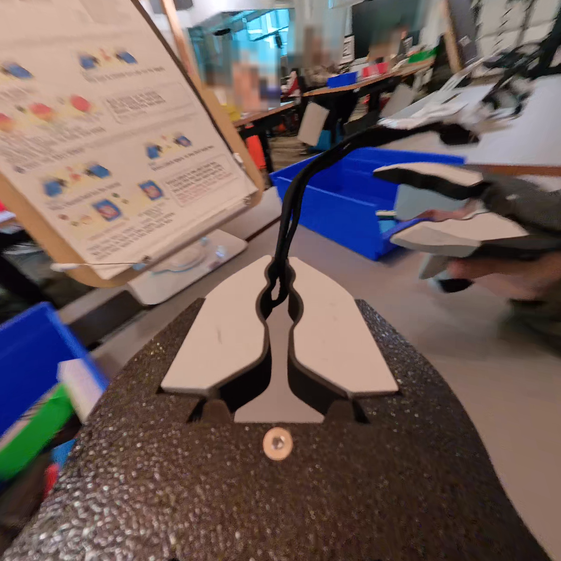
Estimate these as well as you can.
> Find the distance between point column 341, row 495 and the camera. Give it in centimeters.
Around 4.3 cm.
> What is the Euclidean distance between point column 341, row 495 and point column 492, row 239? Give it in centimeters.
Roughly 19.7 cm.
> What is the distance between the camera and point column 30, row 417? Give it in centimeters.
It's about 22.3 cm away.
> What's the depth of point column 548, row 73 in this frame? Give it in centimeters.
Around 207.0 cm.
> Which is the far one, point column 147, row 388 or point column 107, row 13?
I'd go with point column 107, row 13.
> In terms of distance from the camera, does point column 492, row 239 exceed point column 2, row 343?
No.
> Distance between point column 30, row 417 and point column 147, row 388 please
Give it in centimeters.
27.3 cm or so.
